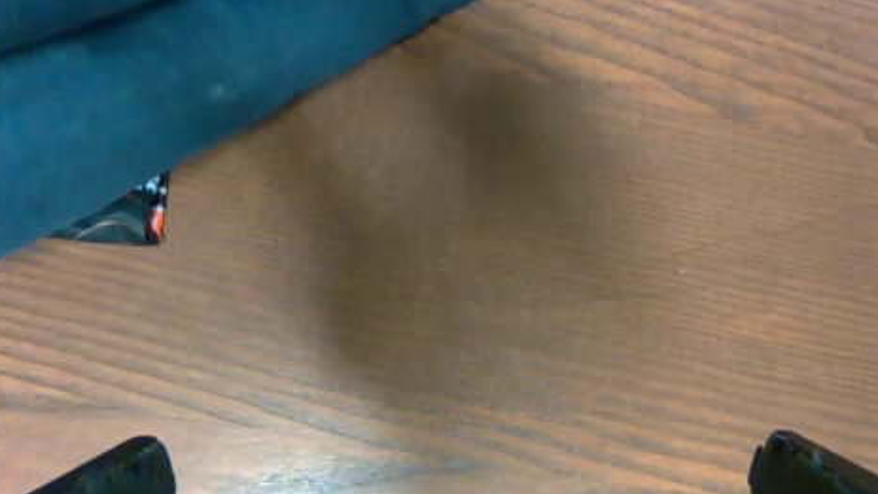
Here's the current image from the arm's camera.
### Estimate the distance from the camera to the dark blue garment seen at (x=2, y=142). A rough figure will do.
~188 millimetres

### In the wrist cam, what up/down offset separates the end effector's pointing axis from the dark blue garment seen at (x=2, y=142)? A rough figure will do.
up 19 millimetres

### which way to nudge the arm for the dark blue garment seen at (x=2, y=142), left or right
left

